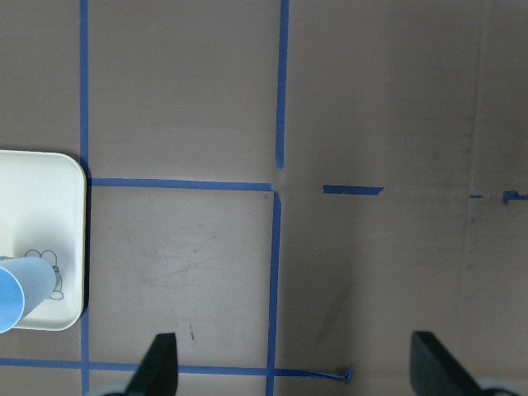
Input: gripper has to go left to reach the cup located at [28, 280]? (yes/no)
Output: Yes
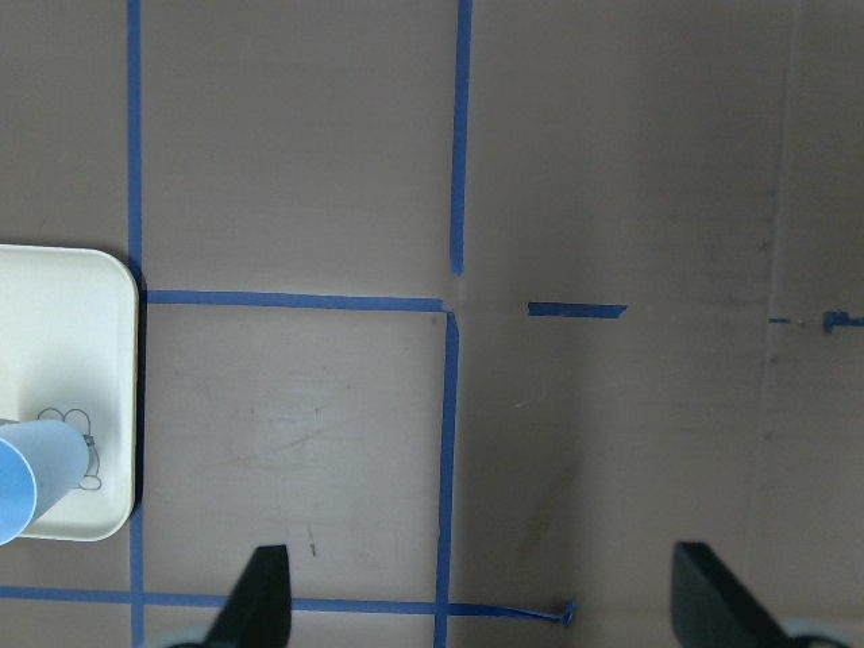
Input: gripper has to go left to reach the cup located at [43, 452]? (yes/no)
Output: Yes
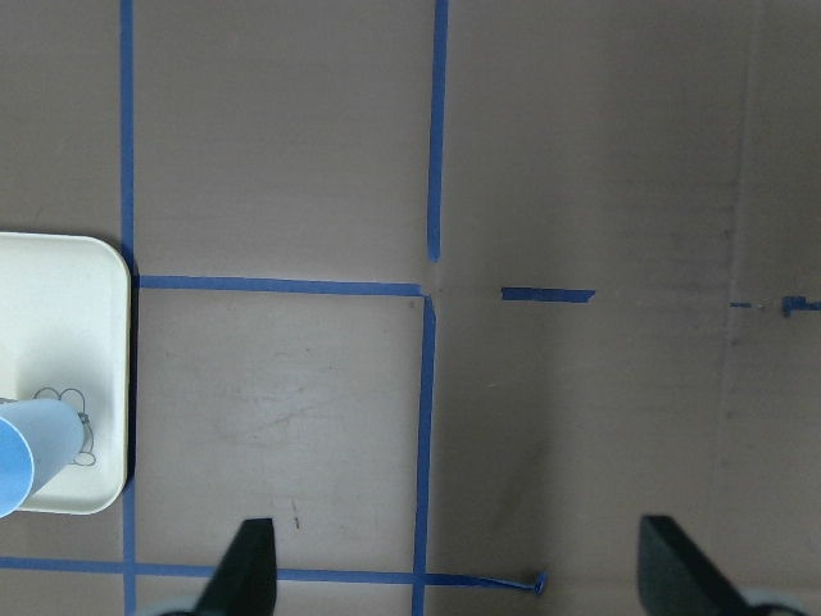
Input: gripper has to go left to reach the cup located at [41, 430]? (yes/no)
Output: Yes
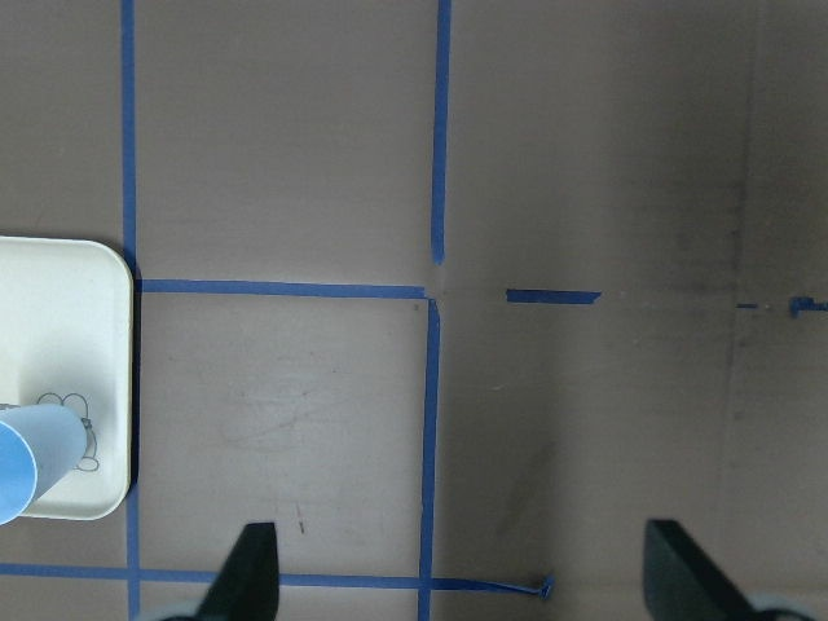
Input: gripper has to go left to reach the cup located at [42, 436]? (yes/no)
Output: Yes
